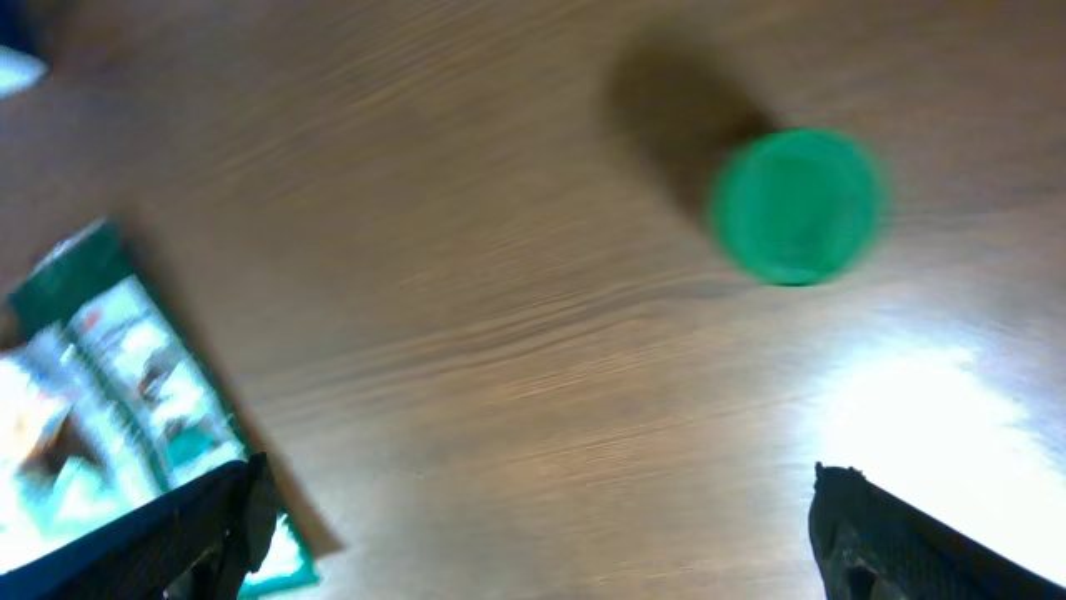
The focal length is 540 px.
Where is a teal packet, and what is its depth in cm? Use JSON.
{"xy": [87, 297], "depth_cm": 37.9}
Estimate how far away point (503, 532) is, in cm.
38.3
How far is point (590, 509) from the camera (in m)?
0.366
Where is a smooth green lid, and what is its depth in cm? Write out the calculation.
Pixel: (797, 197)
Edges: (742, 150), (853, 260)
Apparent size = √((853 − 742)² + (260 − 150)²) = 156 px
Physical size ≈ 6.6 cm
Distance from the camera = focal length × physical size ÷ apparent size = 540 × 6.6 ÷ 156 = 22.8 cm
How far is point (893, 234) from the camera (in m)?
0.292
